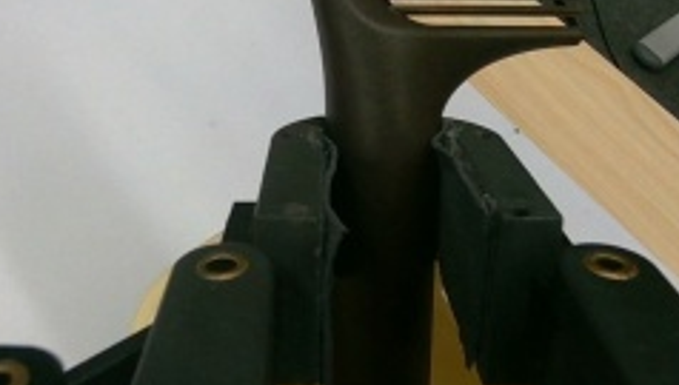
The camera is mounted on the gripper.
i need the depth for the dark brown comb at pixel (397, 7)
I need it in cm. Round it.
Answer: Maybe 9 centimeters.
How far away from the viewer does the point at (375, 175) sit? I need it in cm. Round it.
Answer: 10 centimeters, roughly.
Is the point at (375, 81) less than 20 centimeters from the camera? (Y/N)
Answer: Y.
Given the point at (201, 152) and the point at (560, 326), return the one closer to the camera.
Answer: The point at (560, 326).
